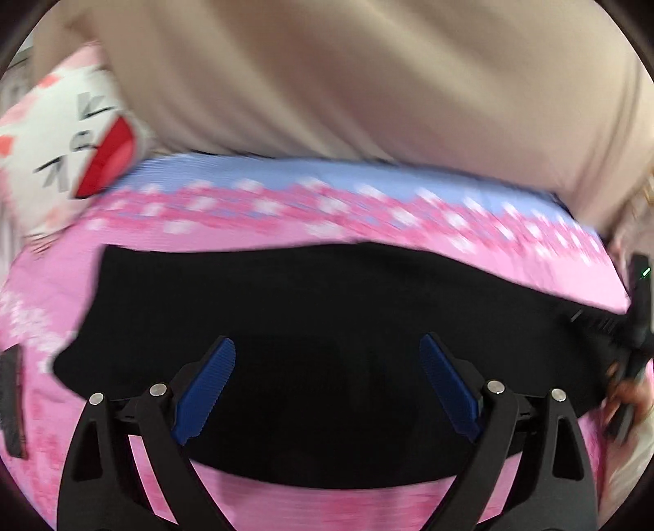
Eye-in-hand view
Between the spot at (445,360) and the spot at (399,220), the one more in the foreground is the spot at (445,360).
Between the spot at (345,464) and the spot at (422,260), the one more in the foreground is the spot at (345,464).
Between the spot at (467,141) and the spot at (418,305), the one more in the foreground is the spot at (418,305).
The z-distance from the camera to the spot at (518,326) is 21.4 cm.
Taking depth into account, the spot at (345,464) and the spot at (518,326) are 22.7 cm apart.
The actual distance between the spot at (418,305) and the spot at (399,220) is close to 15.2 cm.
